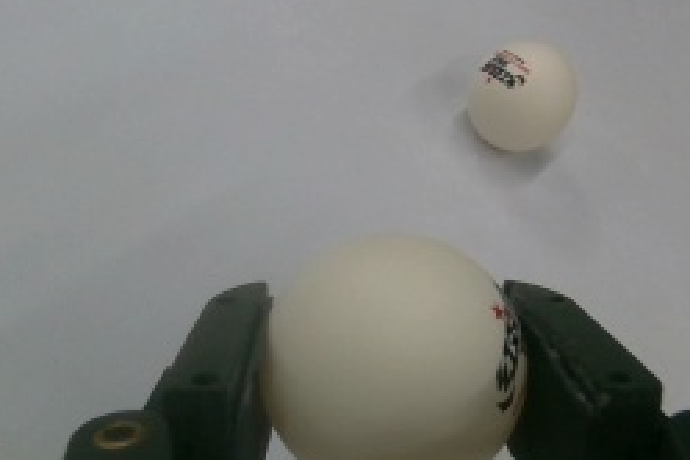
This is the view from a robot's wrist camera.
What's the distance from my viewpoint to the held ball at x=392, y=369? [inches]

About 2.6 inches.

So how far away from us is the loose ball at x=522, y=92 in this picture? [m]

About 0.210 metres.

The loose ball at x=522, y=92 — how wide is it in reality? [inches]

About 1.5 inches.

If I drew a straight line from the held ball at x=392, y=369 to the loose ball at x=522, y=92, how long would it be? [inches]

About 6.9 inches.

